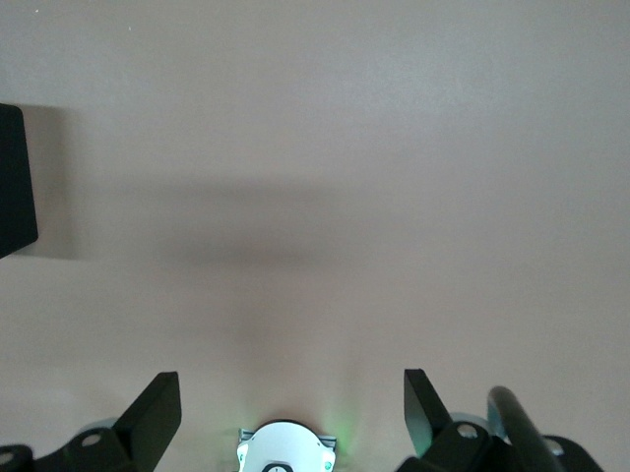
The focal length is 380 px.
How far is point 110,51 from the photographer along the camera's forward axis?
0.557 meters

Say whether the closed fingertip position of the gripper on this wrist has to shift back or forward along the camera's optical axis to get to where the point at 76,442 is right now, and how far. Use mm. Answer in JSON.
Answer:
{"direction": "back", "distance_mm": 61}

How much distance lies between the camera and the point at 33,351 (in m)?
0.717

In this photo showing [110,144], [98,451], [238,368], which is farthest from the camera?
[238,368]

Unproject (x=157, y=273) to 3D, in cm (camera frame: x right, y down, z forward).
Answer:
(-27.4, 6.2, 65.2)

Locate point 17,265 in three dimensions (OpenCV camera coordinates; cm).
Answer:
(-53.2, 5.0, 66.8)

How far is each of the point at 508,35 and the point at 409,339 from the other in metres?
0.483

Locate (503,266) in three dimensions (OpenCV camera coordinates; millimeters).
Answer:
(297, 47, 605)

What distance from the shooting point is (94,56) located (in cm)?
56.0

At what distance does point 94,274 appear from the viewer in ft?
2.172

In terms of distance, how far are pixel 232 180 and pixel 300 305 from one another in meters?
0.236

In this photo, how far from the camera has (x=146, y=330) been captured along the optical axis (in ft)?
2.252

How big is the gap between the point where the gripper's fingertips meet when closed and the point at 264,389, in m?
0.590

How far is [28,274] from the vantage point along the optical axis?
26.45 inches

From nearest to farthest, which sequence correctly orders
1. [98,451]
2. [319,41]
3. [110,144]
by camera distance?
1. [98,451]
2. [319,41]
3. [110,144]

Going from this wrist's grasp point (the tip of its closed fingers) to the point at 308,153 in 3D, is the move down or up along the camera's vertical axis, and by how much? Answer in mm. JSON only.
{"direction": "up", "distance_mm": 187}

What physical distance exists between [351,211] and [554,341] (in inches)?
16.09

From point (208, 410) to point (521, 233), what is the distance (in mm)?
641

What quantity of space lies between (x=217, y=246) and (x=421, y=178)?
34.5 centimetres

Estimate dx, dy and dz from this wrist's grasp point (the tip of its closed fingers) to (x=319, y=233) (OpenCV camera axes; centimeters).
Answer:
(1.4, -6.6, 44.8)

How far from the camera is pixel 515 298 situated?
61.8 cm

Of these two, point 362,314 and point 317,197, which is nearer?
point 317,197

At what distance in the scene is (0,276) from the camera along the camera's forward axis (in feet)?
2.218

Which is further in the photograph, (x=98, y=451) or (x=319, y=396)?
(x=319, y=396)

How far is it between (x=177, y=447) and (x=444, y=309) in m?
0.591

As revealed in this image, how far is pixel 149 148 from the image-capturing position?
0.594 metres

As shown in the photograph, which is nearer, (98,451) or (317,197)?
(98,451)
